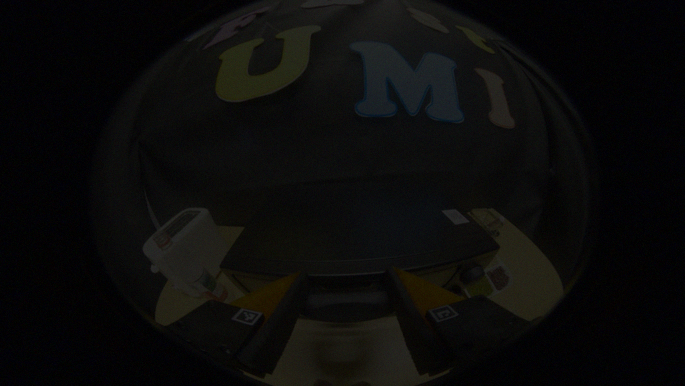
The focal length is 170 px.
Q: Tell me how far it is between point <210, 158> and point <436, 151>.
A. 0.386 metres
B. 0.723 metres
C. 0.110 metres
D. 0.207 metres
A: B.
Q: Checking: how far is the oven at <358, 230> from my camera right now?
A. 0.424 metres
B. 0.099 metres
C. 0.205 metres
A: C.
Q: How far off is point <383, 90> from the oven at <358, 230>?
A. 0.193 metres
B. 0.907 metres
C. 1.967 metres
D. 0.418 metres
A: D.
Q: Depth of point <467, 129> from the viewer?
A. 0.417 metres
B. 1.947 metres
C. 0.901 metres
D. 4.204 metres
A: A.
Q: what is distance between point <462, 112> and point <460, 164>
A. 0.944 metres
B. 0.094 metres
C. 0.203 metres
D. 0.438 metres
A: C.
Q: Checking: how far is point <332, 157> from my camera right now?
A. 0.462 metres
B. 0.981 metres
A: A.
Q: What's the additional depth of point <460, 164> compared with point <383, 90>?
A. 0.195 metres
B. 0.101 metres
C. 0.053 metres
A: B.
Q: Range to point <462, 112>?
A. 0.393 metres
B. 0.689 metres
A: A.
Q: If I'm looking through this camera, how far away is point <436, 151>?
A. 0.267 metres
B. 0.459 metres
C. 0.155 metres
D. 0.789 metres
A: B.
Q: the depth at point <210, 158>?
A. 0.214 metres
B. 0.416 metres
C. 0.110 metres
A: B.
